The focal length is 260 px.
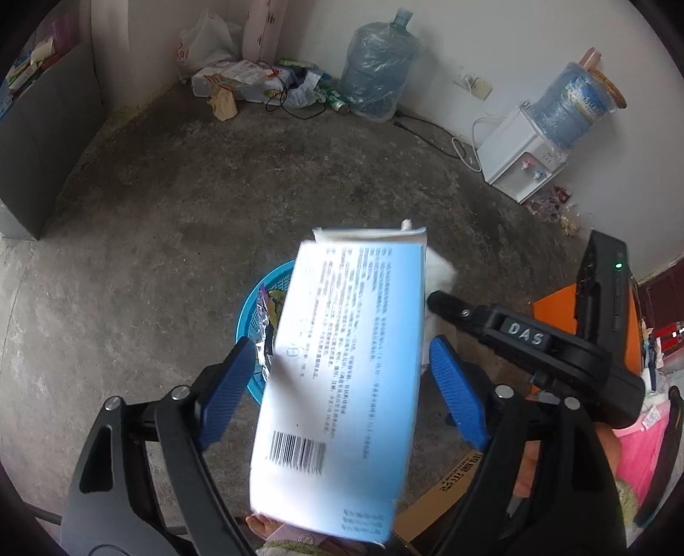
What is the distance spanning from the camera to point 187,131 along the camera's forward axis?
0.66m

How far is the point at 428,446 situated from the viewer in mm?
526

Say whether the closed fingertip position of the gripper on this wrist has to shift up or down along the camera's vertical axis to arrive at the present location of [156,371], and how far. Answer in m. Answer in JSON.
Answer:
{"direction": "down", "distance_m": 0.166}

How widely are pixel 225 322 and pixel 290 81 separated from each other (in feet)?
2.86

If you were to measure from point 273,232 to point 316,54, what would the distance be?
95.2cm

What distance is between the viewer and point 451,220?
2.677 feet

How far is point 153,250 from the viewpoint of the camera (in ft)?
1.64

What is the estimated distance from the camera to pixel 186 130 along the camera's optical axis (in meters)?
0.66

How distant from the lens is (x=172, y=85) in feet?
2.35

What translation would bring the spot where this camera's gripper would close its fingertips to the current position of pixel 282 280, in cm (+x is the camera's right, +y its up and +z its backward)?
(-8.5, 2.6, -23.1)

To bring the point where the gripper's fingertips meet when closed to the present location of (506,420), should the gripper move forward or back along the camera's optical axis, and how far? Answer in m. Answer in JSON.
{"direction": "back", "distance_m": 0.068}

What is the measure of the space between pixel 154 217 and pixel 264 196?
0.981 feet

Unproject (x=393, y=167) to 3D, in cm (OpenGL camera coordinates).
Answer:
(16.9, 36.1, -83.0)

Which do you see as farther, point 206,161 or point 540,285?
point 540,285

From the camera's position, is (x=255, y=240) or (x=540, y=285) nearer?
(x=255, y=240)

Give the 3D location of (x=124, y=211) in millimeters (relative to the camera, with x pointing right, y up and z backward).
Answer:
(-585, 168, -503)

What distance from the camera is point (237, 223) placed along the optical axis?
1.933 ft

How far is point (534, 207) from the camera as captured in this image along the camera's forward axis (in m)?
1.07

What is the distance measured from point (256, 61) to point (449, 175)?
922 mm

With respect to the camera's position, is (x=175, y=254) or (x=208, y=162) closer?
(x=175, y=254)

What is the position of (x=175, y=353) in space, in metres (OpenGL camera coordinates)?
(-0.345, -0.162, -0.440)

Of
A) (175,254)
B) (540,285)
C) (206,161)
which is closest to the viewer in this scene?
(175,254)

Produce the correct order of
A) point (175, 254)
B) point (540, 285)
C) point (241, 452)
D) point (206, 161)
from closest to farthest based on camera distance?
point (241, 452) → point (175, 254) → point (206, 161) → point (540, 285)

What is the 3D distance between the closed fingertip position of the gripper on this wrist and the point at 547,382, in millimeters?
102

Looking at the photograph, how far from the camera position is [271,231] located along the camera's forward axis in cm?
60.6

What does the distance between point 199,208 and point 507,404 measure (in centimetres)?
68.7

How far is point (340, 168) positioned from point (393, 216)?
0.22 meters
